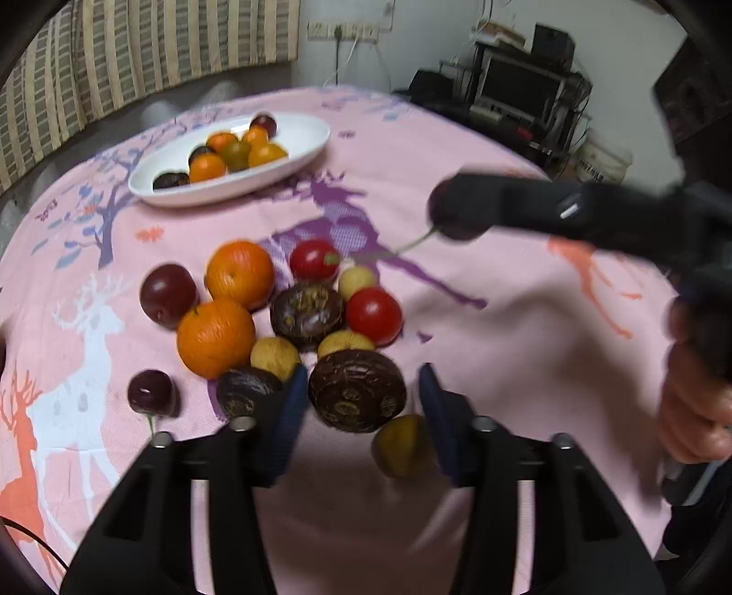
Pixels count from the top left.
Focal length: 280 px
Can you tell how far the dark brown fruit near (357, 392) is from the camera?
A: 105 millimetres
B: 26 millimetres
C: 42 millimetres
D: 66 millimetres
A
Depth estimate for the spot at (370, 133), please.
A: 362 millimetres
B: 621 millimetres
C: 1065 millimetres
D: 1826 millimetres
A
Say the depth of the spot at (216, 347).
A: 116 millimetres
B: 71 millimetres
A
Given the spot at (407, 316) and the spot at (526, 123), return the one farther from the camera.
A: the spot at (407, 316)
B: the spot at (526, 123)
B
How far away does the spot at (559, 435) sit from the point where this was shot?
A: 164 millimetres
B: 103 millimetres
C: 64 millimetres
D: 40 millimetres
C
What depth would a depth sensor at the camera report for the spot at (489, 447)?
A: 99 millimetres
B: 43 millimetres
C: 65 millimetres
C
